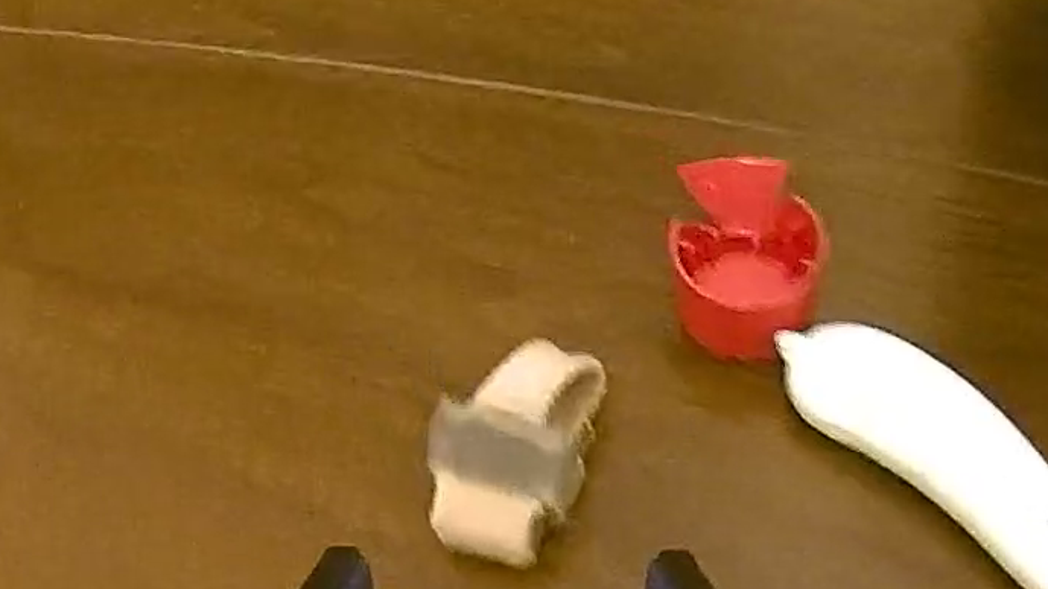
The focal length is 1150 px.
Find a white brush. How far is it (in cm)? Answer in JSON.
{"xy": [971, 475], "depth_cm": 21.9}
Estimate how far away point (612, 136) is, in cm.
27.7
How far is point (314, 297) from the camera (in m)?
0.261
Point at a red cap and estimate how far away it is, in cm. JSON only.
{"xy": [744, 265], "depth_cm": 24.1}
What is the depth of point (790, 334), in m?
0.240
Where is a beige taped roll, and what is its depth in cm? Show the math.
Position in the image: (517, 451)
Endpoints: (479, 558), (534, 340)
Size in the image = √((534 - 479)² + (558 - 340)²) = 225 px
True size ≈ 4.4 cm
Distance from the camera = focal length · true size / size in the image = 1150 · 4.4 / 225 = 22.5 cm
